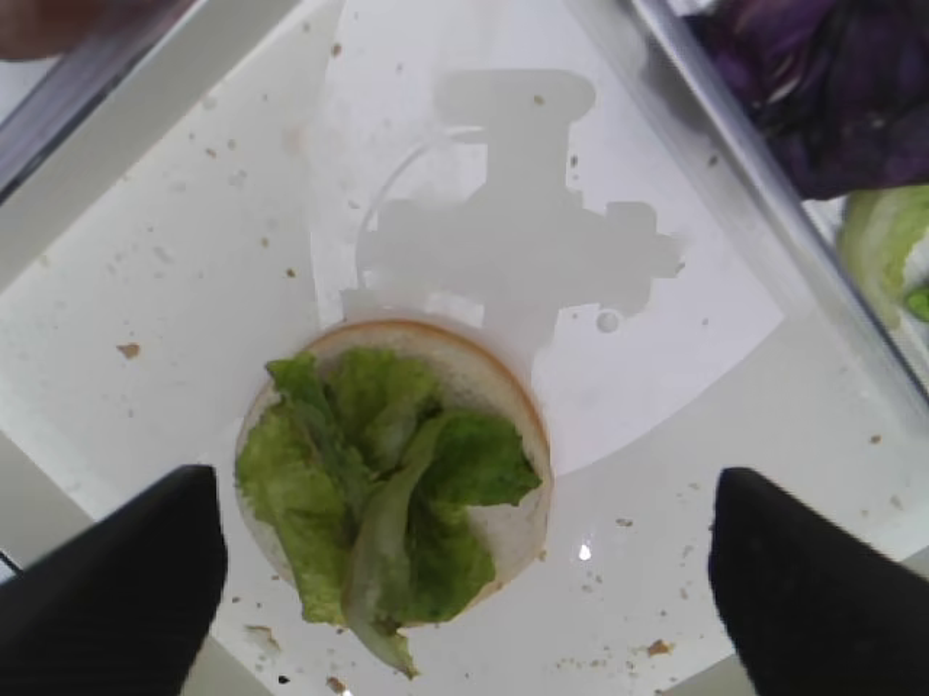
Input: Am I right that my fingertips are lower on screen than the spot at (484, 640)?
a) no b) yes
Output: a
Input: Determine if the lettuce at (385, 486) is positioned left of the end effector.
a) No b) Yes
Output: b
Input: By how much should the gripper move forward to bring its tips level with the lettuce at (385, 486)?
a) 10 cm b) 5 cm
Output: b
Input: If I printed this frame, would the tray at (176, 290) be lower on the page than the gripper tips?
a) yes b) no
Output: b
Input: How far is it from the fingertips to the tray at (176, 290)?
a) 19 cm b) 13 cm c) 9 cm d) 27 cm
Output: b
